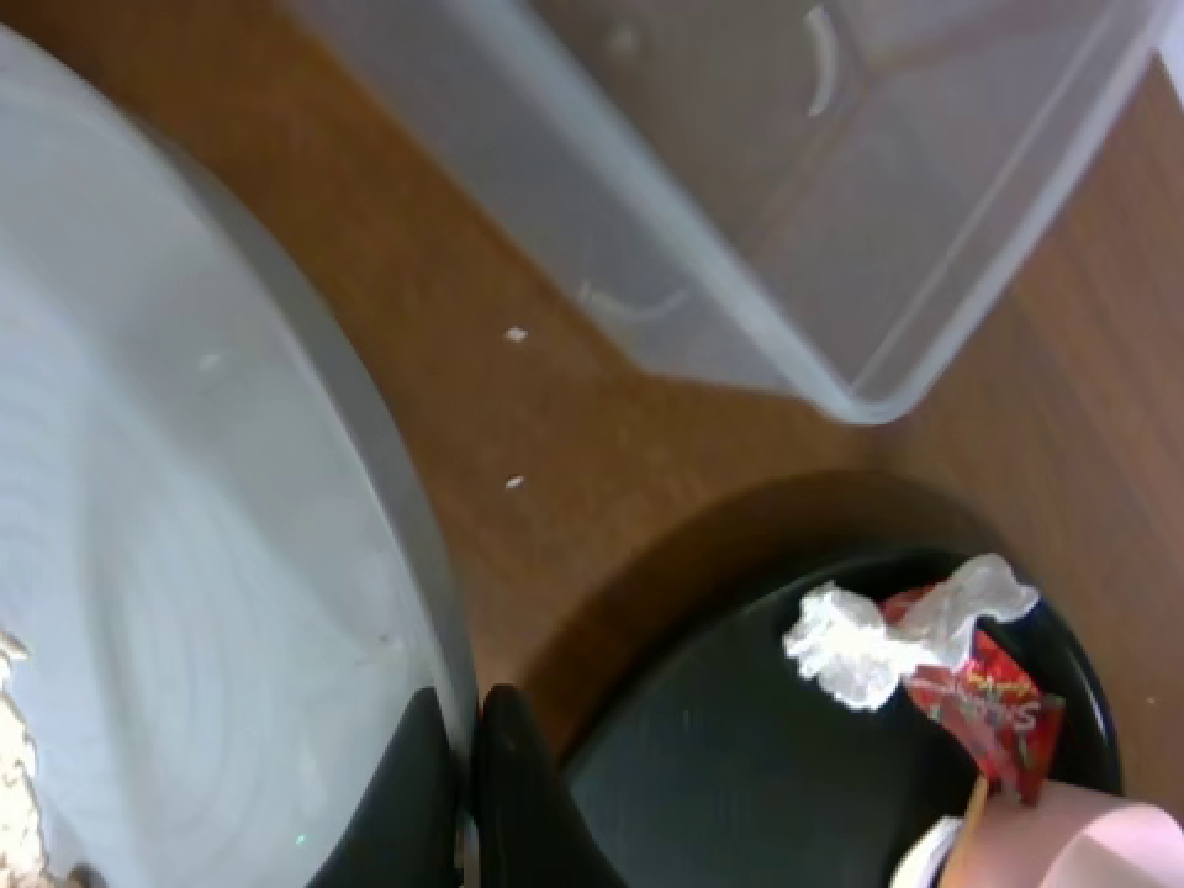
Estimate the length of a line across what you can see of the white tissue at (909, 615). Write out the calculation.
True span ~ 8.5 cm
Edge pixels: (800, 672), (1008, 565)
Span in pixels = sqrt((1008 - 800)**2 + (672 - 565)**2) = 234 px
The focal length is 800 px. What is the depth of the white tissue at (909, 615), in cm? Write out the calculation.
Depth = focal length * true span / span in pixels = 800 * 8.5 / 234 = 29.1 cm
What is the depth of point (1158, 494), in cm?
42.0
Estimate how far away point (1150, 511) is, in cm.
41.8
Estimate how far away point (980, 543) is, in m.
0.369
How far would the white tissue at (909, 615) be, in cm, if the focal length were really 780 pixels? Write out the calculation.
Depth = focal length * true span / span in pixels = 780 * 8.5 / 234 = 28.3 cm
